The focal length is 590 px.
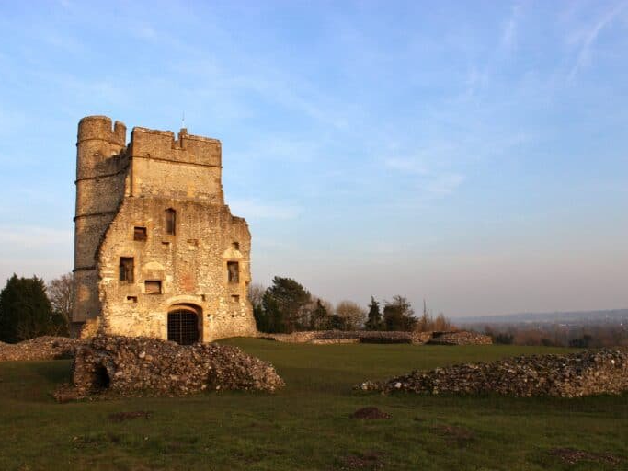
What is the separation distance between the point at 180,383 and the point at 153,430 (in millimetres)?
4858

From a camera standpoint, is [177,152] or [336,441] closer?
[336,441]

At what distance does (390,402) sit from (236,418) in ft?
11.9

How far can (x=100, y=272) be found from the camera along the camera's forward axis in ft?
90.6

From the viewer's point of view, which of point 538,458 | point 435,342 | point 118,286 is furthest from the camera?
point 435,342

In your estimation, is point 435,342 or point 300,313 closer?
point 435,342

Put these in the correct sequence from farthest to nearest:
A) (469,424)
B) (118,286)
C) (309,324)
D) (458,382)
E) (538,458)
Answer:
(309,324)
(118,286)
(458,382)
(469,424)
(538,458)

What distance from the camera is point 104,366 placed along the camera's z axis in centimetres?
1460

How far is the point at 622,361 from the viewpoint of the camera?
13.8 metres

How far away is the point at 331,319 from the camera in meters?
52.3

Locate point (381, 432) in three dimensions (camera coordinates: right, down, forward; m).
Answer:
(1.04, 3.06, 9.21)

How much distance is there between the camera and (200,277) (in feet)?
99.8

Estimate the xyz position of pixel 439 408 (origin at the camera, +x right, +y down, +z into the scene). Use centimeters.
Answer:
(245, 340, 1167)

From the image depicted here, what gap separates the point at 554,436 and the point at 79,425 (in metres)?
7.73

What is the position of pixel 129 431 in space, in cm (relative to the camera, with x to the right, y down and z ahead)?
(-291, 309, 928)

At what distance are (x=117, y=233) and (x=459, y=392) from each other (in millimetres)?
19964

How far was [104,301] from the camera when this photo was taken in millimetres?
27530

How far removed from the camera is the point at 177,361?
14587mm

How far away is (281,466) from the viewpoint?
7646mm

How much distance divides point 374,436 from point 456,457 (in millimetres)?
1382

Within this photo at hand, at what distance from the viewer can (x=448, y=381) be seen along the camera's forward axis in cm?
1353

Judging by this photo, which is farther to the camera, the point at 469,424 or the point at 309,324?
the point at 309,324

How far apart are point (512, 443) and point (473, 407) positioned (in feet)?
11.0
